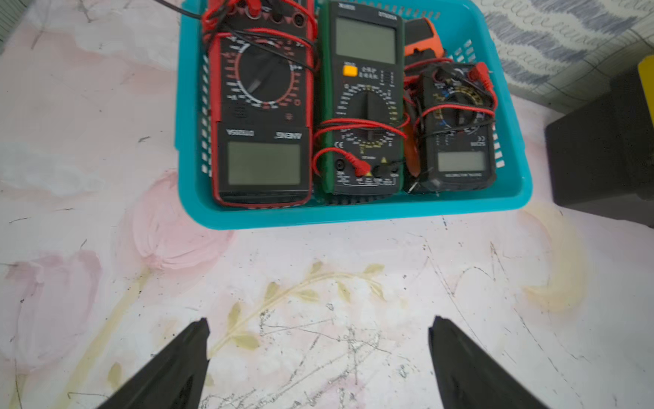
the spot at (585, 91) depth from viewpoint: 472 mm.
distance camera to the spot at (127, 197): 271 mm.
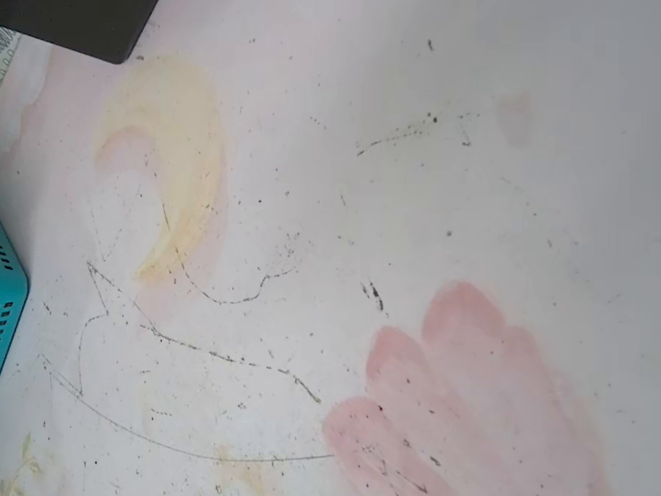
the spot at (22, 299) depth from viewpoint: 419 mm.
distance camera to the spot at (277, 207): 269 mm.
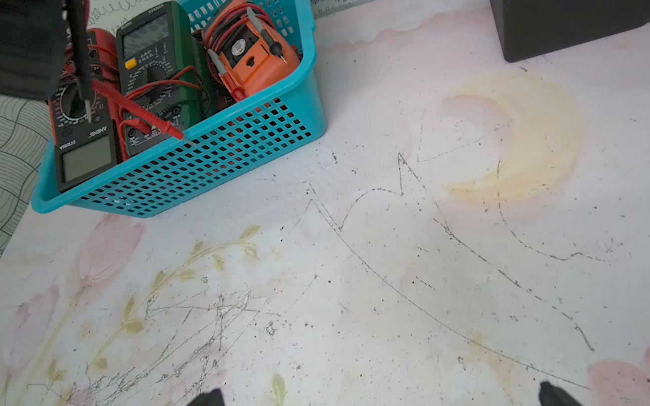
the spot at (648, 372) depth from viewpoint: 186 mm.
distance camera to the spot at (209, 385): 335 mm.
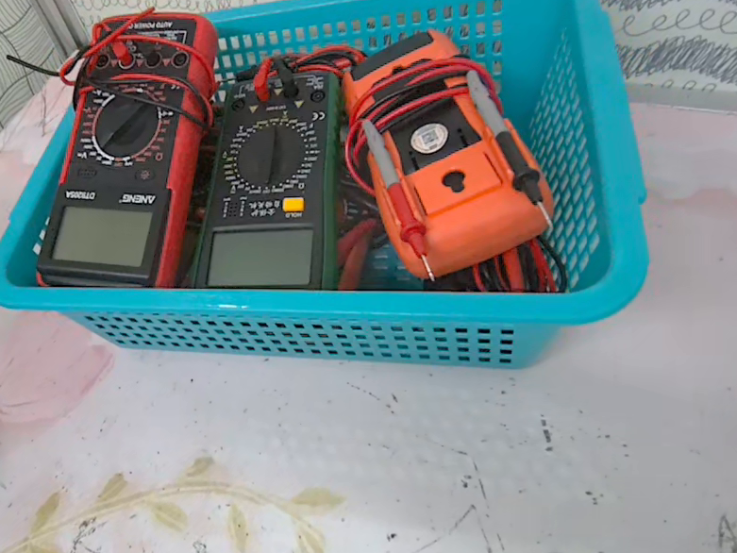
the spot at (336, 376) depth from viewpoint: 403 mm.
distance camera to the spot at (409, 175): 368 mm.
